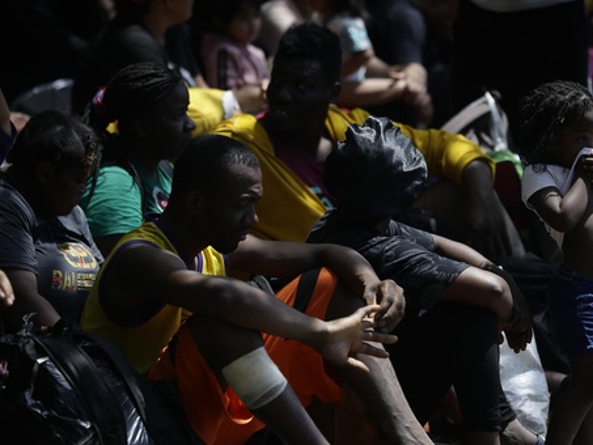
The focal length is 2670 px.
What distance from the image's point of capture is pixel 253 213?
7.70 metres

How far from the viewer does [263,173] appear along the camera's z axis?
9922mm

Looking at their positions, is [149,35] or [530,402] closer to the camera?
[530,402]

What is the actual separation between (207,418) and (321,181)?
120 inches

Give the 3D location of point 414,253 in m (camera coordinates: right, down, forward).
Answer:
(0.36, 0.09, 8.07)

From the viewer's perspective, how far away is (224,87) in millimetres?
14008

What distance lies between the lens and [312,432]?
6.93 meters

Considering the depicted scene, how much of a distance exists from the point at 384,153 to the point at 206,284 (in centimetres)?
141

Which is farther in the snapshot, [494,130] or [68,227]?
[494,130]

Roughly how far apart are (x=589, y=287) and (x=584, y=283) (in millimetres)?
24

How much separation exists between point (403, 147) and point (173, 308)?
106cm

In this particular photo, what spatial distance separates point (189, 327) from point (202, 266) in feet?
2.90

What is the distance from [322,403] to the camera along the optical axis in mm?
8063

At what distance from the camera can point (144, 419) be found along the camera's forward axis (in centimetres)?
693

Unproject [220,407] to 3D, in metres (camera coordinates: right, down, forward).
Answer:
(-0.21, 0.51, 7.29)

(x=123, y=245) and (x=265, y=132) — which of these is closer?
(x=123, y=245)

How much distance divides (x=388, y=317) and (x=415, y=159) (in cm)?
103

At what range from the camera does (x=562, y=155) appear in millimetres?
8211

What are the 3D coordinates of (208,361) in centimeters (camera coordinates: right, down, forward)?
(-23, 37, 709)

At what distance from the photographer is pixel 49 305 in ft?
27.0

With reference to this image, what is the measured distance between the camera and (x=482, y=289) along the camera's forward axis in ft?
25.7

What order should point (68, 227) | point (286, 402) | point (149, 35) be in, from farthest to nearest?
point (149, 35) → point (68, 227) → point (286, 402)

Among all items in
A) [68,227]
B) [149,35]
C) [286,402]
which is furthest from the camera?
[149,35]
